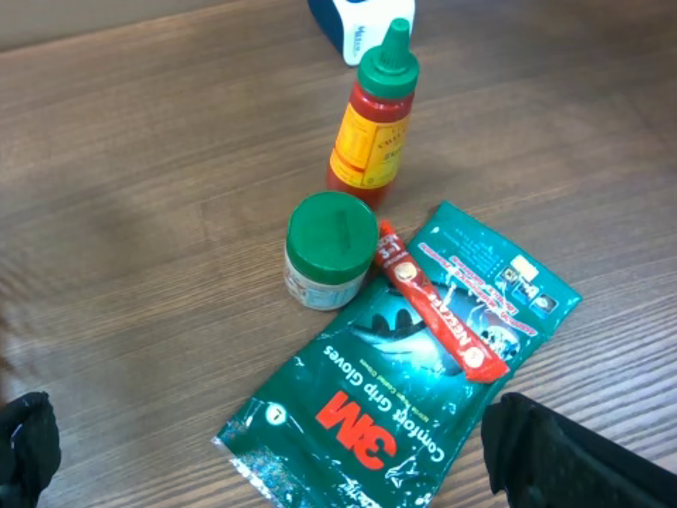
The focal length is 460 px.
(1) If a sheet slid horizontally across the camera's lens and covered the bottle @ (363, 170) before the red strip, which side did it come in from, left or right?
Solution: Left.
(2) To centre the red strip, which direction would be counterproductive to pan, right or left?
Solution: Left.
